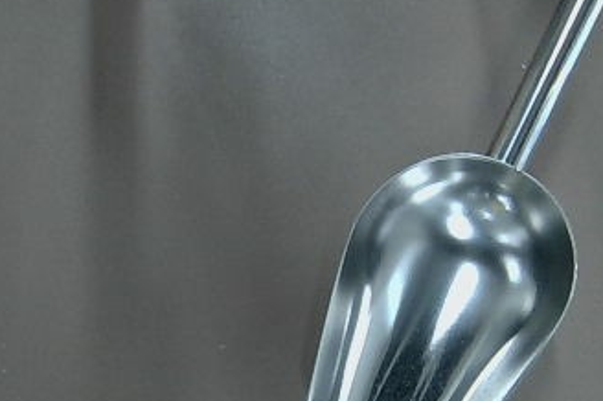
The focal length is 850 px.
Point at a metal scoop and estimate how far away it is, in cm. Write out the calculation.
Location: (453, 289)
Edge pixels: (404, 171), (572, 283)
Size in the image = √((572 - 404)² + (283 - 171)²) = 202 px
True size ≈ 8.5 cm
Distance = focal length × true size / size in the image = 850 × 8.5 / 202 = 35.8 cm
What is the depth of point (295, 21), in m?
0.428
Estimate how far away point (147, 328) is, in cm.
40.6
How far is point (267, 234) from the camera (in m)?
0.411
